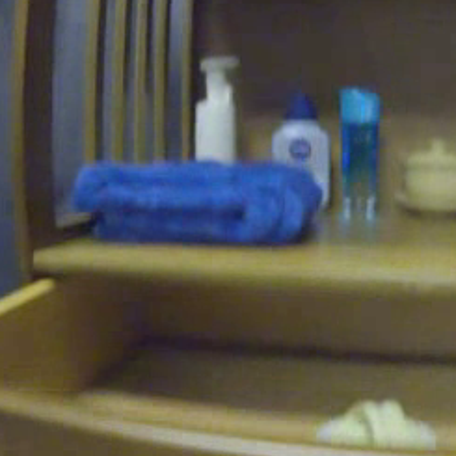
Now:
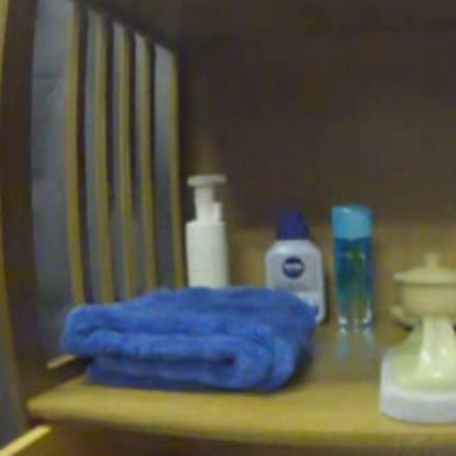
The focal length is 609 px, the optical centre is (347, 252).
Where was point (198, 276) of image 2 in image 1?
[206, 152]
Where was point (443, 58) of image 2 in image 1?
out of view
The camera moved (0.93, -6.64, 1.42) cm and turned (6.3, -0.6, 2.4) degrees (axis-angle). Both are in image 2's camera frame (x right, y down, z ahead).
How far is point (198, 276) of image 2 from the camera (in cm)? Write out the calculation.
In image 1: (206, 152)
Lens distortion: too large to triangulate
Depth ≈ 62.5 cm
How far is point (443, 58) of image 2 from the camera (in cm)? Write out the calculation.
In image 1: out of view, so can't triangulate
Depth ≈ 65.3 cm
